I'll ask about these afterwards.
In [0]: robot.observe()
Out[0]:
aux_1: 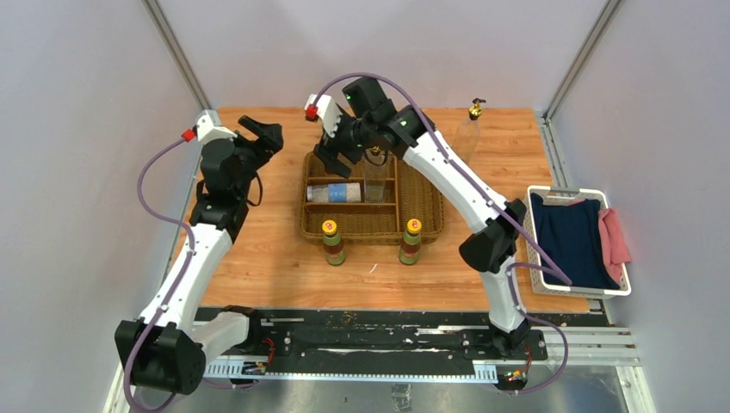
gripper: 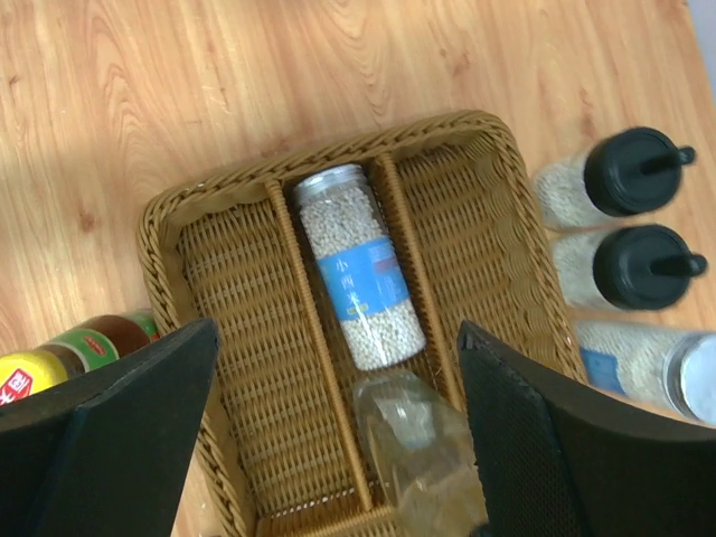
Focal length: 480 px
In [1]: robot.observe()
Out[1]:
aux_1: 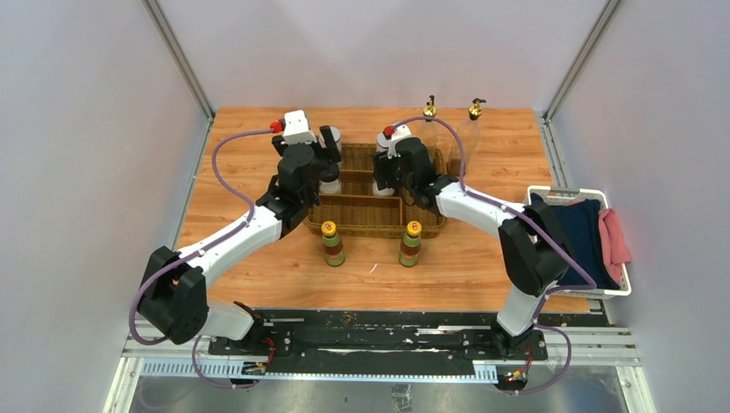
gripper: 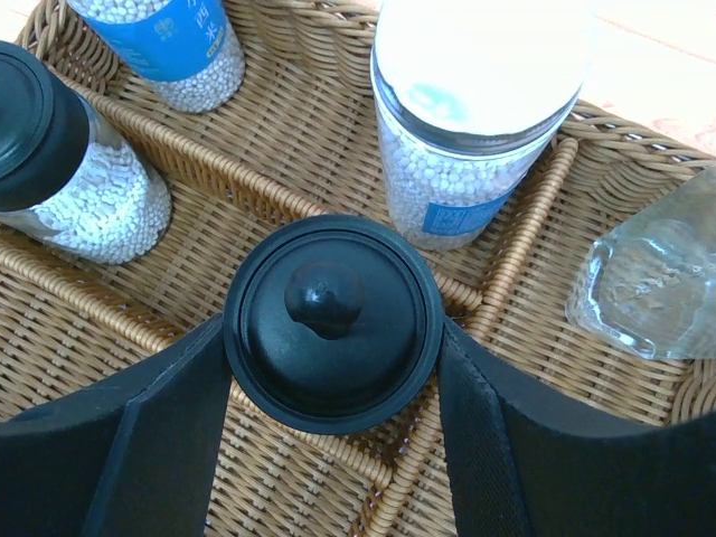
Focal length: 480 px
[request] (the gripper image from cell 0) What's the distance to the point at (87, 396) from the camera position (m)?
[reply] approx. 0.084 meters
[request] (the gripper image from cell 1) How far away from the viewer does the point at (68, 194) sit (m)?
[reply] approx. 0.197 meters
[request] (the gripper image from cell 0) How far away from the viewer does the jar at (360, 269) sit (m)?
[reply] approx. 0.348 meters
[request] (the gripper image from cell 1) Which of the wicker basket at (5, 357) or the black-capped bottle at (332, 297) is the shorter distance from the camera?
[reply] the black-capped bottle
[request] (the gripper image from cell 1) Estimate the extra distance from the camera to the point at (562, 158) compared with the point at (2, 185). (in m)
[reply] approx. 0.045 meters
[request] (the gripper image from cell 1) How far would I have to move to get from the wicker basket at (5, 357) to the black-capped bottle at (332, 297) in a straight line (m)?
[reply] approx. 0.258 meters
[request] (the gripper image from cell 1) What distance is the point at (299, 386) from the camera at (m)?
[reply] approx. 0.130 meters
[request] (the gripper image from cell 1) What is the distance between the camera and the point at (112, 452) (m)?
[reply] approx. 0.073 meters
